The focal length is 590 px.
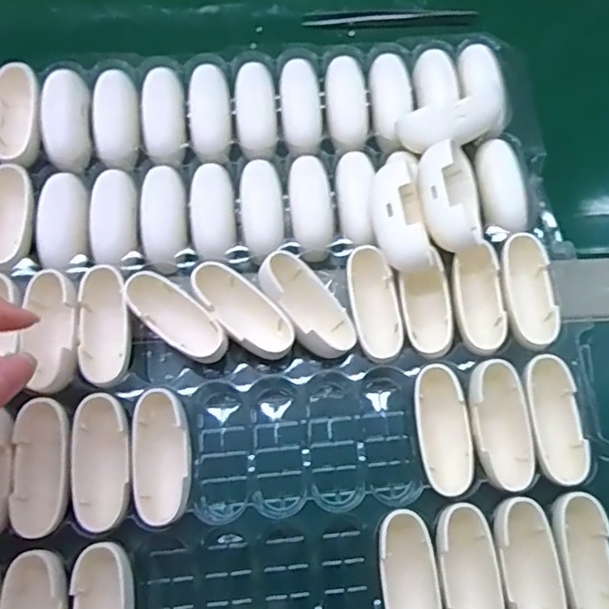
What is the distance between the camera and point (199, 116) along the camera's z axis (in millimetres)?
400

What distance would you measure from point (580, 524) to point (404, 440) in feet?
0.342

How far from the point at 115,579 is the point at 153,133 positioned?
270 mm

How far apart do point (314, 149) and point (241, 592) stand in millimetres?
273

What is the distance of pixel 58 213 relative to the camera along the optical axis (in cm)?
37.5

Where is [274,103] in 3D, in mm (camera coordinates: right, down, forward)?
(-20, -137, 404)

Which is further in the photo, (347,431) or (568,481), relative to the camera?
(347,431)

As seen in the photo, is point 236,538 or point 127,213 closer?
point 236,538

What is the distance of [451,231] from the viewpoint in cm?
33.5

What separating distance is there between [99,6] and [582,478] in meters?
0.504

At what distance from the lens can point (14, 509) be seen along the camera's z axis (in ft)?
1.022

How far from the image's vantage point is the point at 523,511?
1.051 feet

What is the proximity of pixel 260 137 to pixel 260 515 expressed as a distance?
0.239 meters

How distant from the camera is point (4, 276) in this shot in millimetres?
351

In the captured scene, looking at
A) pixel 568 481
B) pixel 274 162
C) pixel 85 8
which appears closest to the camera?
pixel 568 481

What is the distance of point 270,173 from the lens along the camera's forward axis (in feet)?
1.270

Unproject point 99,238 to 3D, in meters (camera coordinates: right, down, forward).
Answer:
(-0.124, -0.040, 0.365)

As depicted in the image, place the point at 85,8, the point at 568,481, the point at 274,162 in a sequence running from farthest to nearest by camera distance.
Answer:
1. the point at 85,8
2. the point at 274,162
3. the point at 568,481

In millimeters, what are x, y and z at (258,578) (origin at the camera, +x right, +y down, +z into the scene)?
(-24, 147, 317)

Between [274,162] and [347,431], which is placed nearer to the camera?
[347,431]

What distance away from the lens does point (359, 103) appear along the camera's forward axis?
406 mm

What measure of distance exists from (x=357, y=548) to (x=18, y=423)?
0.194 metres

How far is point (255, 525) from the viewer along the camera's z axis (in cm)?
32.5
